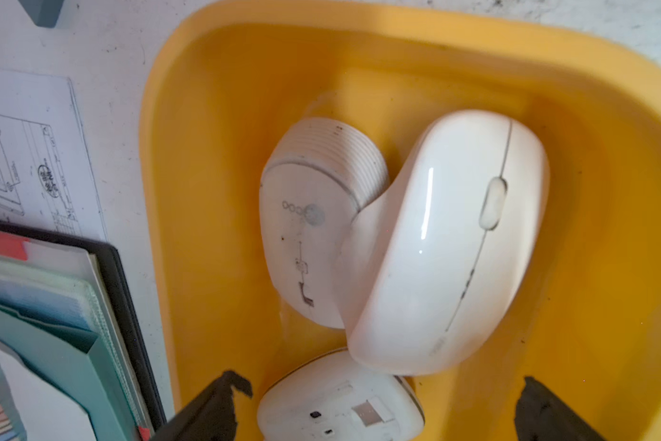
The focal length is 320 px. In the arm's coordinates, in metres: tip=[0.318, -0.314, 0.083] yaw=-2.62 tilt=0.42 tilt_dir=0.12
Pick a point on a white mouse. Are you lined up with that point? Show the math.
White mouse: pixel (435, 253)
Spot straight below the gripper: (393, 360)
Offset right in the picture ≈ 0.013 m
Offset up in the picture ≈ 0.039 m
Picture right, in the arm's axes = (cos(yaw), sin(yaw)) = (cos(-2.62), sin(-2.62)) = (-0.867, -0.498)
Picture up, in the arm's axes = (-sin(yaw), cos(yaw)) = (0.498, -0.867)
Move = offset right · picture right + offset up · picture up = 0.013 · (-0.867, -0.498) + 0.039 · (0.498, -0.867) = (0.008, -0.040) m
New position = tip + move = (0.318, -0.314) + (0.008, -0.040) = (0.326, -0.354) m
Distance to move = √(0.008² + (-0.040)²) = 0.041 m
Lined up (within 0.02 m)? 0.041 ≥ 0.02, so no
